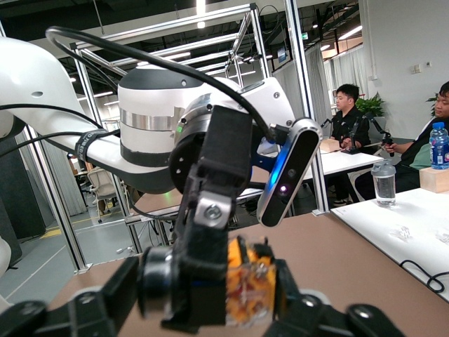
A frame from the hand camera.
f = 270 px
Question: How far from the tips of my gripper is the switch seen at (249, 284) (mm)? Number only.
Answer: 38

